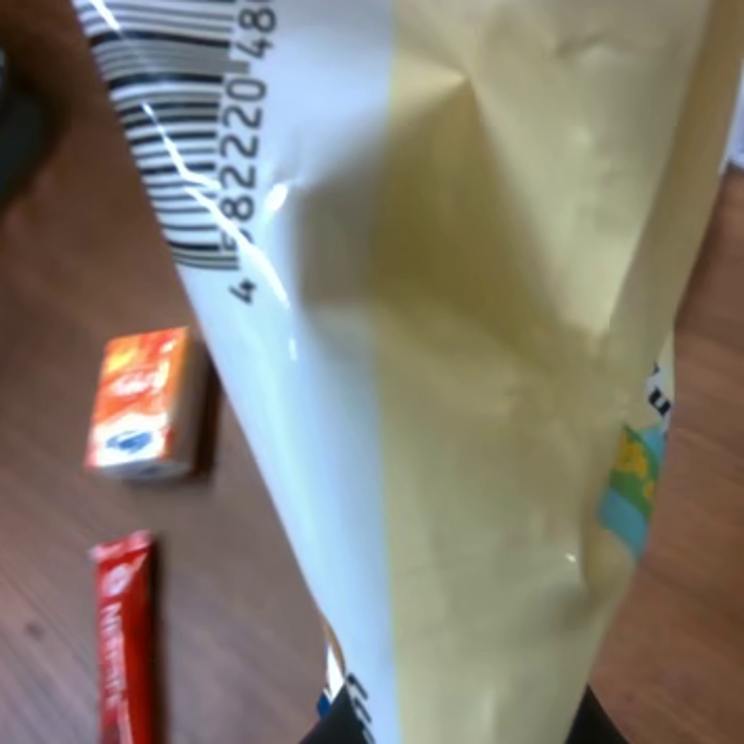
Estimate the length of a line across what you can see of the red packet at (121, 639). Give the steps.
Actual size ~ 2.7 cm
Endpoints: (96, 640), (151, 639)
Size in pixels = sqrt((151 - 96)**2 + (640 - 639)**2) = 55 px
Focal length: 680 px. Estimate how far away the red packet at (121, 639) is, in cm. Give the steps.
Depth = focal length * actual size / size in pixels = 680 * 2.7 / 55 = 33.4 cm
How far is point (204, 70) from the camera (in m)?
0.06
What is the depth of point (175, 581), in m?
0.34
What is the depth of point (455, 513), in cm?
6.8
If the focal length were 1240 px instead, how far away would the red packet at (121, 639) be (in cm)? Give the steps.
Depth = focal length * actual size / size in pixels = 1240 * 2.7 / 55 = 60.9 cm
